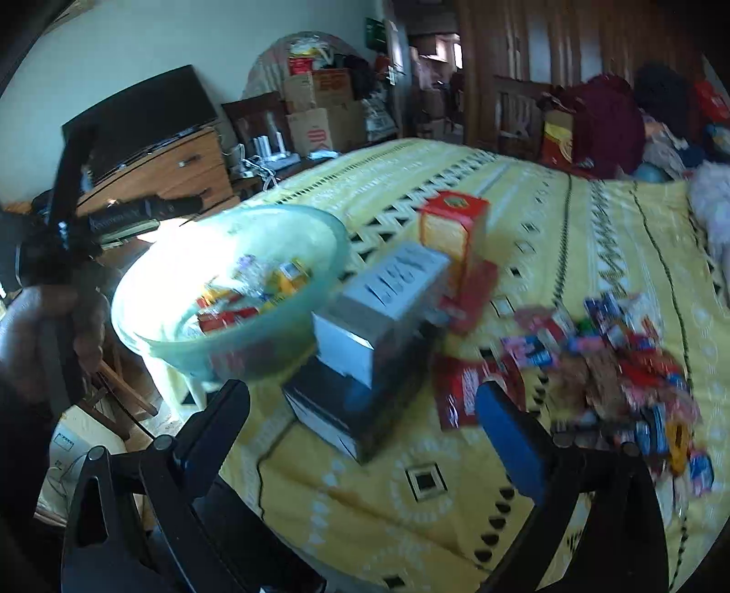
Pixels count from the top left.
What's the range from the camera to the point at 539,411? 263 millimeters.
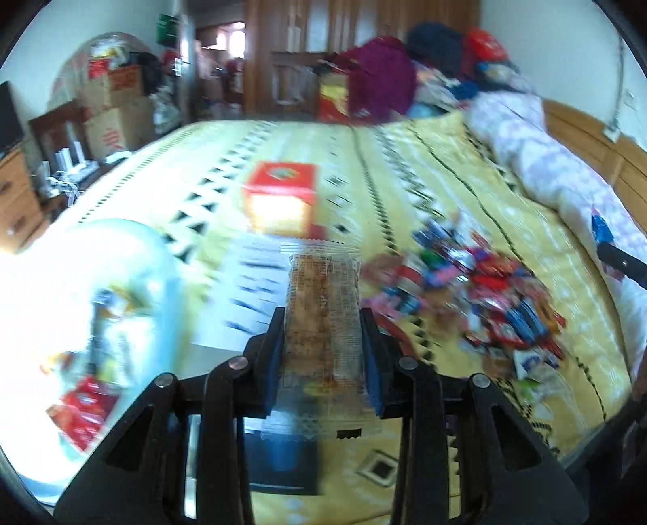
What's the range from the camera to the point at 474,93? 1043 millimeters.
